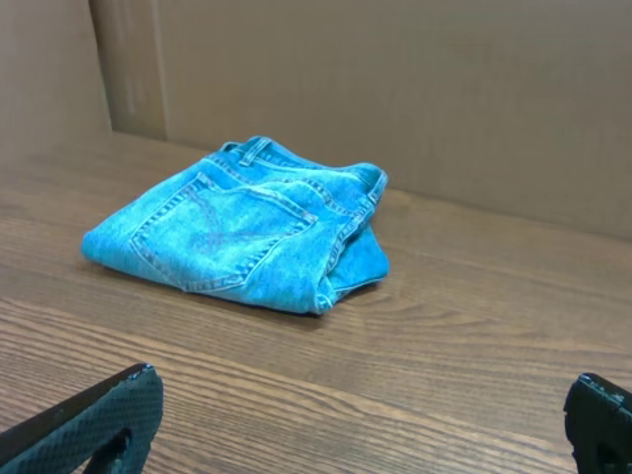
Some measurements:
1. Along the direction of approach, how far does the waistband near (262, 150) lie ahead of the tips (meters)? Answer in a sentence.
Only counting the approach direction, the waistband near (262, 150) is forward of the fingertip plane by 0.424 meters.
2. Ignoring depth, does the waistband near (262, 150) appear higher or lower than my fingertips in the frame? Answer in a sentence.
The waistband near (262, 150) is higher in the frame.
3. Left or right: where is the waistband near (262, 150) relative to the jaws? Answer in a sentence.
To center on the waistband near (262, 150), the arm must translate left.
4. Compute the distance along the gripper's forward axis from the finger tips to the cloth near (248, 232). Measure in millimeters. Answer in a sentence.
The forward offset of the cloth near (248, 232) from the gripper's fingertips along the approach axis is 282 millimeters.
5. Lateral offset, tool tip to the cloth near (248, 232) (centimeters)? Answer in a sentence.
To line the gripper up with the cloth near (248, 232), it needs to move 10.9 centimeters left.
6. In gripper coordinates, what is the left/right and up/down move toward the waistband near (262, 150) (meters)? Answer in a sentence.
In gripper coordinates, pointing the fingers straight at the waistband near (262, 150) calls for a shift of 0.124 meters left and 0.057 meters down.
